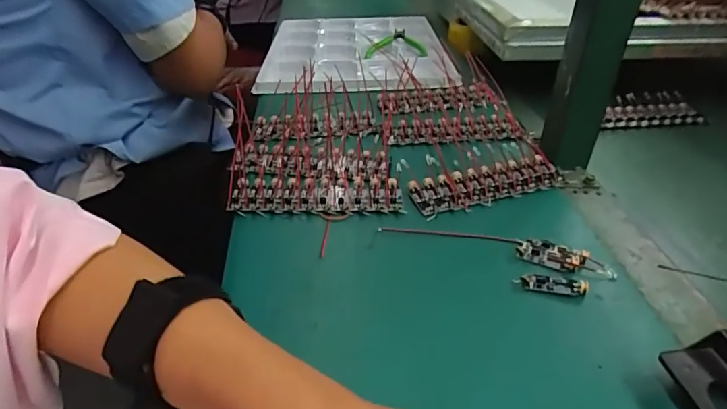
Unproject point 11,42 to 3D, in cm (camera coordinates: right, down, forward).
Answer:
(-44.4, -20.4, 61.9)

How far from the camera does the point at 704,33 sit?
706 mm

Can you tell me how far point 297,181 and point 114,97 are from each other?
0.375 metres

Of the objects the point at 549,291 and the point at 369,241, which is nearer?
the point at 549,291

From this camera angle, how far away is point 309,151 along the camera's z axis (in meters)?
0.520

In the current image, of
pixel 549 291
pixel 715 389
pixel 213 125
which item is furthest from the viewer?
pixel 213 125

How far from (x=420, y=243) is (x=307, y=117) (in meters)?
0.258

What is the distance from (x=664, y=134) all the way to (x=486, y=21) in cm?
31.8

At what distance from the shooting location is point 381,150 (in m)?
0.516

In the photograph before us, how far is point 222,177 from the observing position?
0.768m

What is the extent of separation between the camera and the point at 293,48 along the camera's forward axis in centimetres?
82.0

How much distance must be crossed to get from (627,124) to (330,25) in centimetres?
58.5

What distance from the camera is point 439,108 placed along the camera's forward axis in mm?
625

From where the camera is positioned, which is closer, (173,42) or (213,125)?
(173,42)

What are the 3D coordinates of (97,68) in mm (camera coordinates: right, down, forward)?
(-358, -183, 662)

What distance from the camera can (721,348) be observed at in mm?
298

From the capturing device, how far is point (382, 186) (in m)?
0.470

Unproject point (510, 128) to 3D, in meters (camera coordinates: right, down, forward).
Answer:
(0.171, -0.088, 0.573)

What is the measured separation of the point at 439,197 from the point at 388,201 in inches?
1.91

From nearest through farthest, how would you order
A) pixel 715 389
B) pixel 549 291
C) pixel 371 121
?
1. pixel 715 389
2. pixel 549 291
3. pixel 371 121

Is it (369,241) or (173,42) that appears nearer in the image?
(369,241)

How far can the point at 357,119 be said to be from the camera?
1.927 ft

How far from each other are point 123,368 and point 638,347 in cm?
30.5
